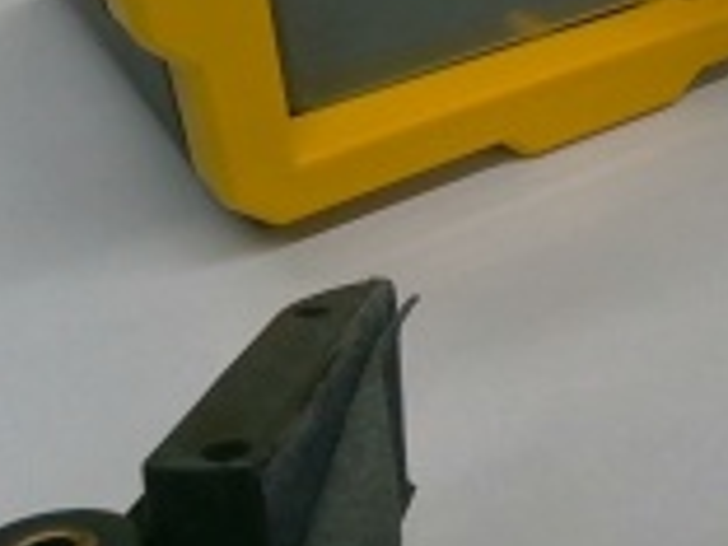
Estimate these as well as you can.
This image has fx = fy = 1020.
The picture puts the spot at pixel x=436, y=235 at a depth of 244 millimetres.
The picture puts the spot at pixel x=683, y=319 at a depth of 218 millimetres.
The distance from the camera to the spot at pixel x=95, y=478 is 201 millimetres.
